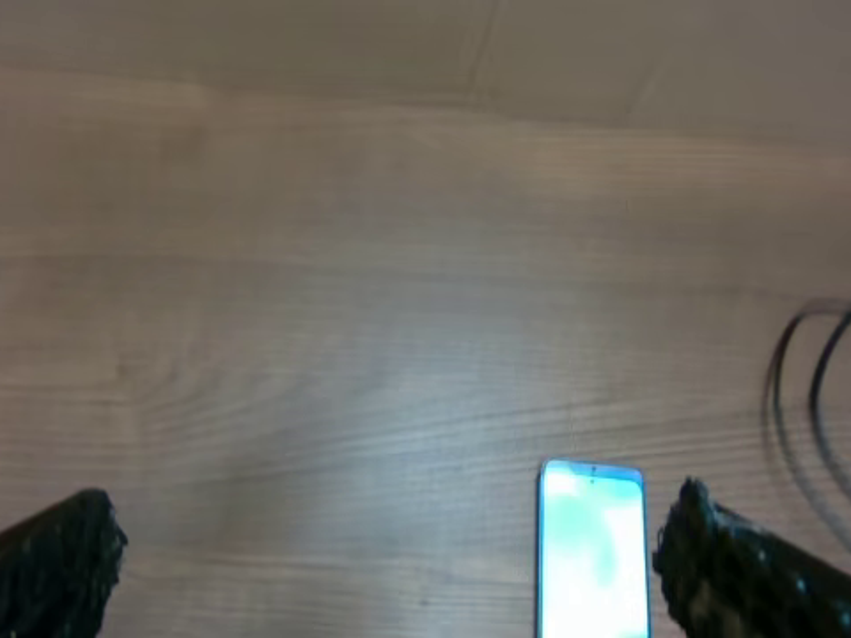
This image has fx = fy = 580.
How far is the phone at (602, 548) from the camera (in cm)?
40.8
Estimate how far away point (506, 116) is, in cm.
51.9
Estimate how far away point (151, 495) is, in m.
0.38
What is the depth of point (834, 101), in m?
0.50
